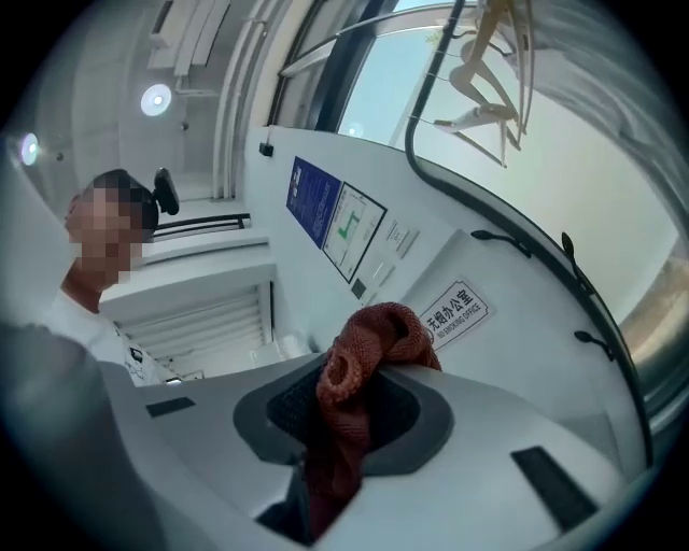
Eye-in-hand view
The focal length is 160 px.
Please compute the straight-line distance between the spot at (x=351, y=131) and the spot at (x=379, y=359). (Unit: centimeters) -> 129.4
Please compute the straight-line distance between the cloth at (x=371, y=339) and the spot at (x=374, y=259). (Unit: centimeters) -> 40.6
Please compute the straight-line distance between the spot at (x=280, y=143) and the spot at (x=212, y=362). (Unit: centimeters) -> 330.2
